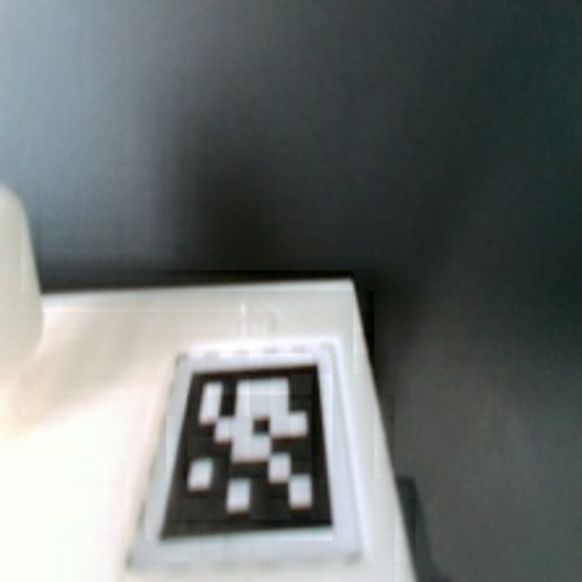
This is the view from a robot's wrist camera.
- Estimate depth: point column 565, row 263. Use m. Roughly is fine.
- Roughly 0.08 m.
- Guess how far point column 375, row 362 is from the lens. Use m. Roughly is fine.
- Roughly 0.09 m.
- Camera distance of point column 515, row 281 in m? Roughly is fine.
- Roughly 0.08 m.
- Give me the depth of point column 398, row 391. Use m. Roughly is fine.
- Roughly 0.09 m.
- How far would I have to move to get from point column 22, row 42 to point column 245, row 40 in a straight line in m? Roughly is fine.
- Roughly 0.04 m.
